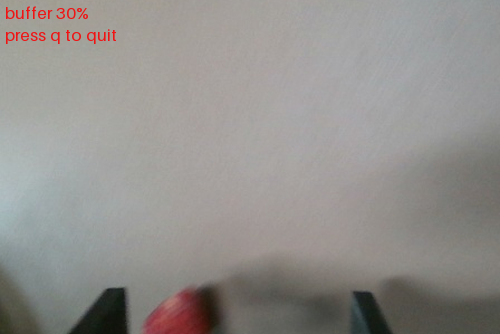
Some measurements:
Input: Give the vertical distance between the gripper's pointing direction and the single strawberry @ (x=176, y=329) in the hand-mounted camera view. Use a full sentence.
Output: In the wrist camera image, the vertical offset of the single strawberry @ (x=176, y=329) from the gripper's pointing line is 3.3 cm down.
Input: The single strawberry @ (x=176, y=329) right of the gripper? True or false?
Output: false
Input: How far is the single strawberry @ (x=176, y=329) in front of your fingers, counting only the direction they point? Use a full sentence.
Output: To be level with the single strawberry @ (x=176, y=329), the gripper must still advance 4.0 cm.
